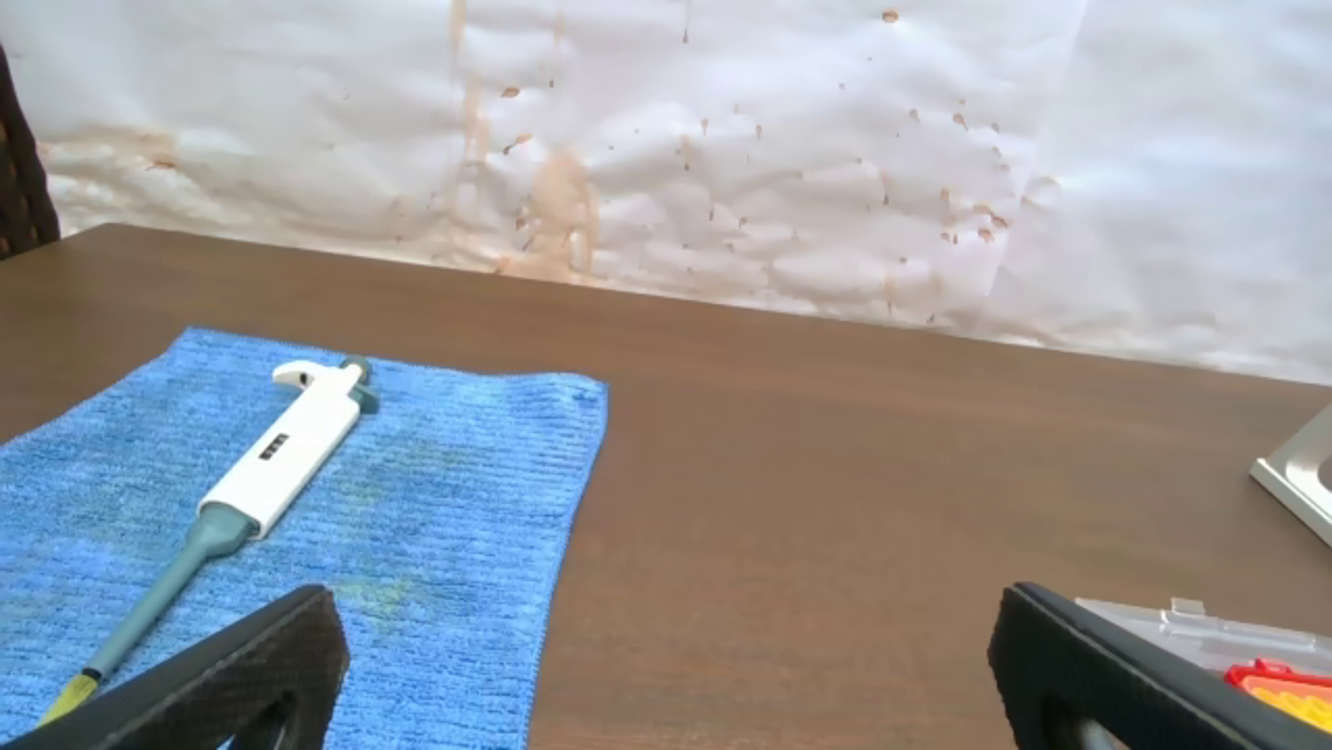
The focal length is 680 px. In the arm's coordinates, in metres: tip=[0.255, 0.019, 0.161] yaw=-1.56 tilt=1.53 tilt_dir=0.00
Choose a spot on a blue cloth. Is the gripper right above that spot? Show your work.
Blue cloth: at (427, 521)
Going straight down, the gripper lands: below the image
Gap right in the image: about -0.106 m
Gap up in the image: about 0.188 m
Image right, in the arm's axes = (cos(yaw), sin(yaw)) = (cos(-1.56), sin(-1.56)) = (0.011, -1.000)
Image up, in the arm's axes = (-sin(yaw), cos(yaw)) = (1.000, 0.011)
Move = gap right * image right + gap up * image up = -0.106 * (0.011, -1.000) + 0.188 * (1.000, 0.011) = (0.187, 0.108) m
Target = tip + move = (0.255, 0.019) + (0.187, 0.108) = (0.442, 0.127) m
Length of the move = sqrt(0.187^2 + 0.108^2) = 0.216 m
Lined up (within 0.02 m)? 0.216 >= 0.02, so no
